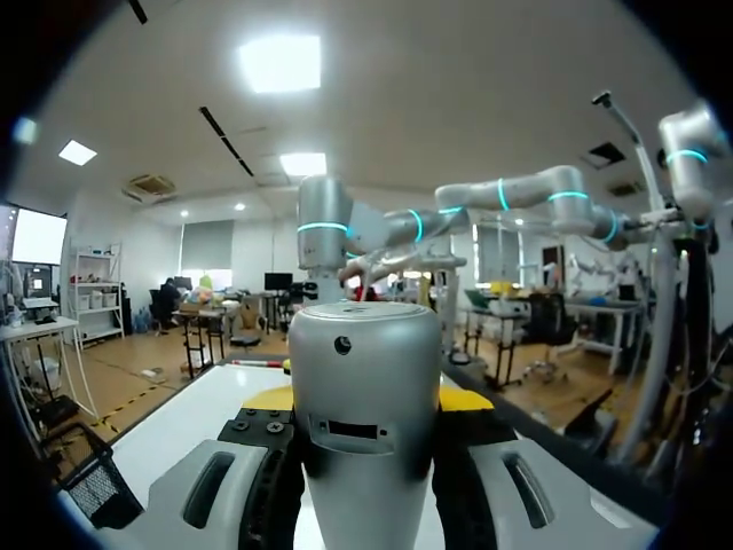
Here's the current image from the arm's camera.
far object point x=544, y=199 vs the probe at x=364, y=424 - Point x=544, y=199.
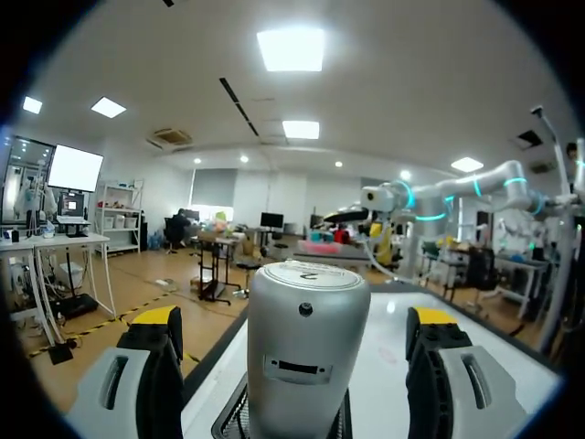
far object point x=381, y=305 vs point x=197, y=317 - Point x=197, y=317.
